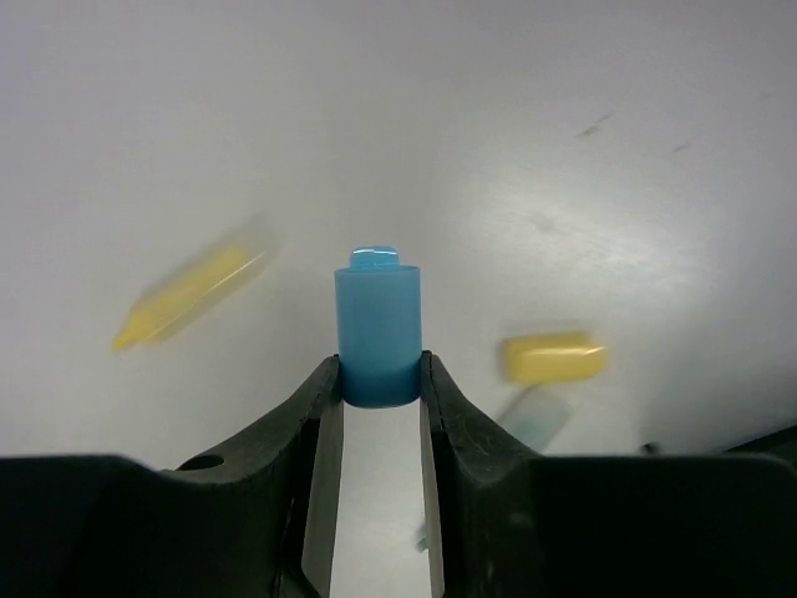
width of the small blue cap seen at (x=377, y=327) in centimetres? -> 2.2
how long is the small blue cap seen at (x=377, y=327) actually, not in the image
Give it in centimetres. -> 4.3
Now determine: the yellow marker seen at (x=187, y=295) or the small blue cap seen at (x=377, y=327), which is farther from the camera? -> yellow marker
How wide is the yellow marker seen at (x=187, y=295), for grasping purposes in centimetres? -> 2.6
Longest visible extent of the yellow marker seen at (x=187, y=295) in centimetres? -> 10.3
